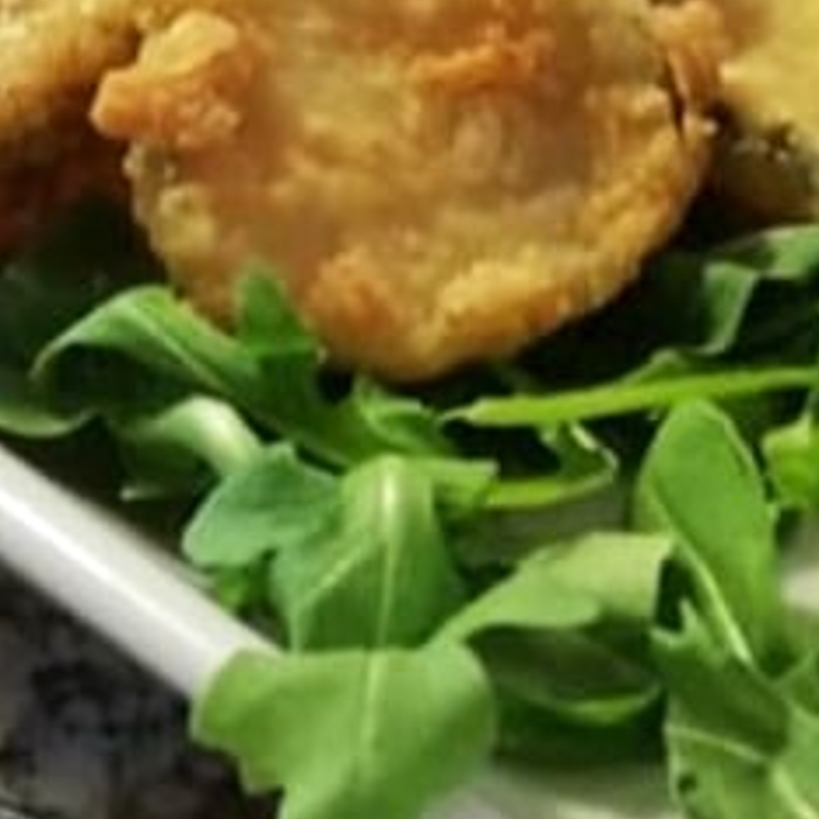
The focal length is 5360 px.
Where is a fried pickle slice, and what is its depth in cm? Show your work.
Position in the image: (404, 110)
Opposite edges: (145, 12), (684, 208)
Apparent size = √((684 - 145)² + (208 - 12)²) = 574 px
Real size ≈ 4.8 cm
Depth = focal length · real size / apparent size = 5360 · 4.8 / 574 = 44.8 cm
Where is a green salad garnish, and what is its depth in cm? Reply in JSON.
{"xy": [593, 551], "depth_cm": 41.8}
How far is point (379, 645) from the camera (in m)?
0.413
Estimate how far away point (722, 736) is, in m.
0.408
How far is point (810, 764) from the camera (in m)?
0.404
